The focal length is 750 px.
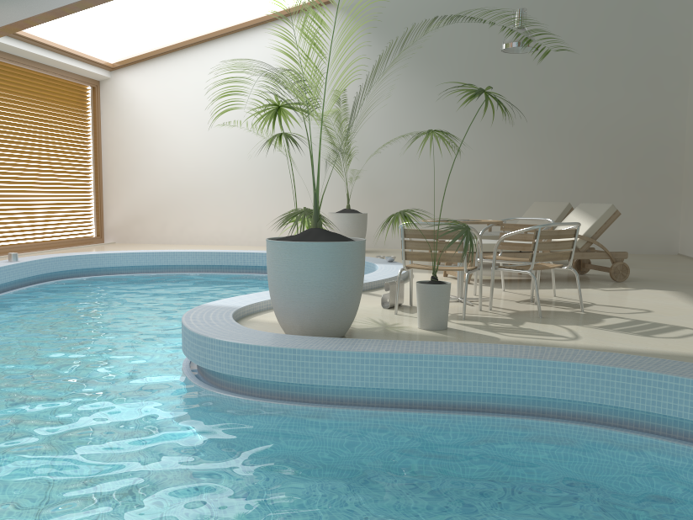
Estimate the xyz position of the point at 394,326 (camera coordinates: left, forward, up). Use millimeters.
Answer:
(-340, 5335, -479)

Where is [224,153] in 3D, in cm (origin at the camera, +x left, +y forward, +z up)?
(222, 1357, 193)

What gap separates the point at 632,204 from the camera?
12.5 metres

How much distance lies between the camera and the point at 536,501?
2918mm

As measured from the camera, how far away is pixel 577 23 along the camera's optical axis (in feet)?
40.6

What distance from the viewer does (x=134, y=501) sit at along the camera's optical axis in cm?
287

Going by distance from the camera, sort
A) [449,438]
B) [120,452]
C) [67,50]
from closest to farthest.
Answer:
[120,452] → [449,438] → [67,50]

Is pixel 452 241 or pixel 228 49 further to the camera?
pixel 228 49

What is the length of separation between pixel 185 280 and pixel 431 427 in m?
7.00

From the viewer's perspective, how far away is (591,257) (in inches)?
326

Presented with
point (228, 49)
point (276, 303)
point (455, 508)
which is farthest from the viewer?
point (228, 49)

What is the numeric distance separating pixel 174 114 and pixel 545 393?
1110 cm

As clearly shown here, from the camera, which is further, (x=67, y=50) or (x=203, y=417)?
(x=67, y=50)

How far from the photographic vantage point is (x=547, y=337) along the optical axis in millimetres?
4982

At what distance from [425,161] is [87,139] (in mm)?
6306

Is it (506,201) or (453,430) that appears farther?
(506,201)

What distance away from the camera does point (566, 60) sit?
40.8 feet

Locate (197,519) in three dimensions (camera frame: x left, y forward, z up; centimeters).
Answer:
(55, 271, -96)

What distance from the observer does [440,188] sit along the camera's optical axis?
13.0 m

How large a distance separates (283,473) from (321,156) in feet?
34.3

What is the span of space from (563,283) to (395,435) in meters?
4.89

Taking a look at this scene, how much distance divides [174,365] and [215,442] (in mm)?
1703

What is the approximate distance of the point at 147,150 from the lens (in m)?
13.8
